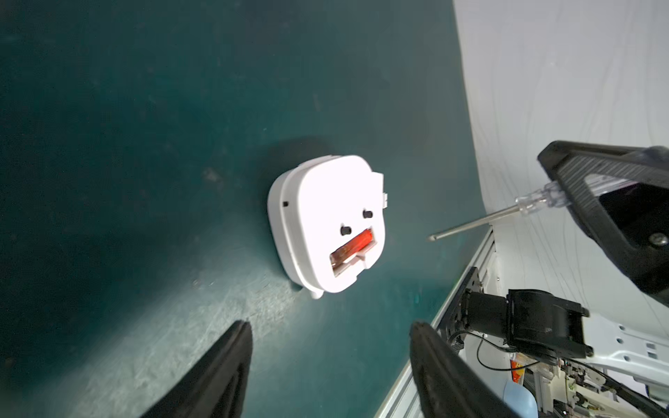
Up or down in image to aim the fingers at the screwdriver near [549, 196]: up
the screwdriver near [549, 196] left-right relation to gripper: right
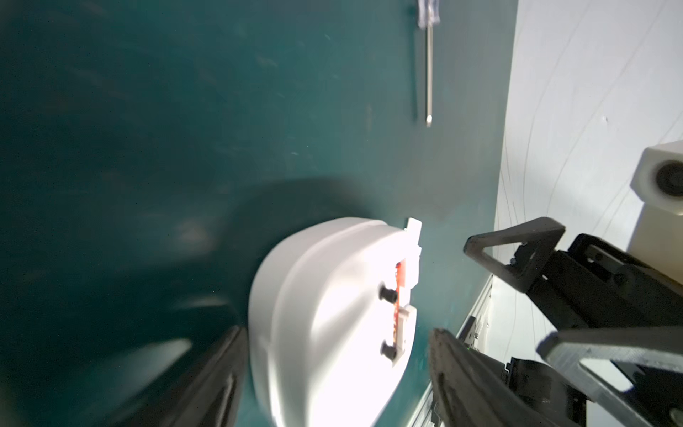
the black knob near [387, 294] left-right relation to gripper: right
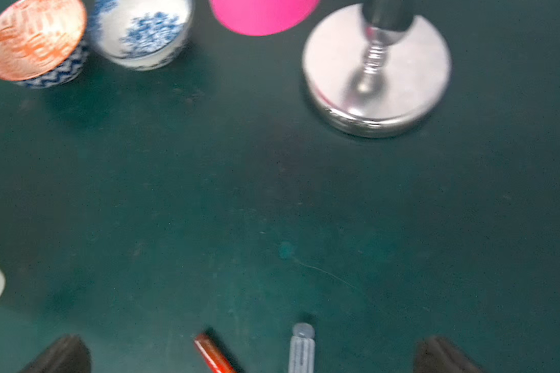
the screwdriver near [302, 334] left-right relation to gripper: right
